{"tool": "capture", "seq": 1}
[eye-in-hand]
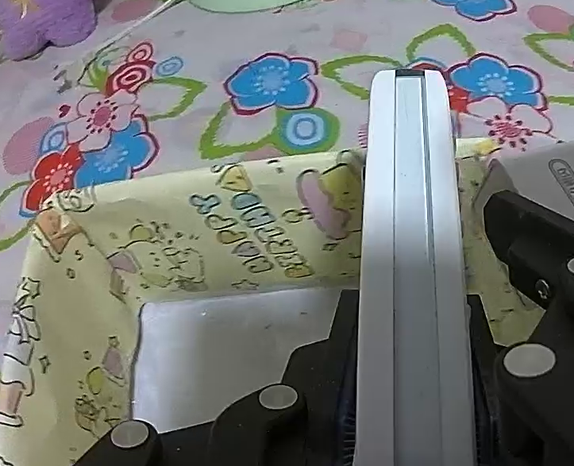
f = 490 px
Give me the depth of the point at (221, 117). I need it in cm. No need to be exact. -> ~36 cm
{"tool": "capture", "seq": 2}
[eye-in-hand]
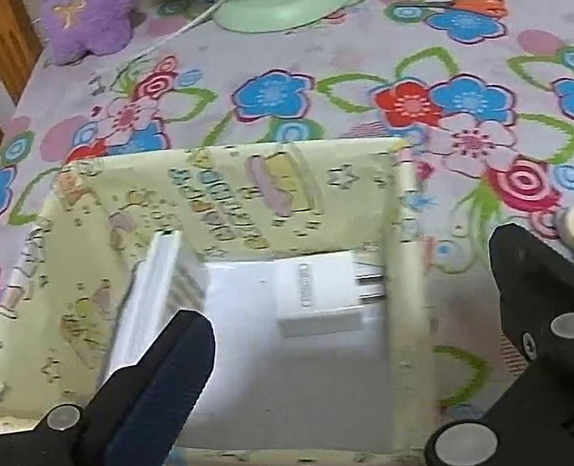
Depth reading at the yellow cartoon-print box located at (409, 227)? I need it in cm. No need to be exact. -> ~19 cm
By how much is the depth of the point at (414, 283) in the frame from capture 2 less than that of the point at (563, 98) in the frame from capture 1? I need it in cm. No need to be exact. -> 14 cm
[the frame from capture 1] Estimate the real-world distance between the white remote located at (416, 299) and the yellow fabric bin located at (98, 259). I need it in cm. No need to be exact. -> ~18 cm
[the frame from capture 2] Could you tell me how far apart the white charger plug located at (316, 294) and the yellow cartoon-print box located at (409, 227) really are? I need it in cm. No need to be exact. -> ~8 cm
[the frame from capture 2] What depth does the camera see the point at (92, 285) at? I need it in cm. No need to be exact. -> ~27 cm
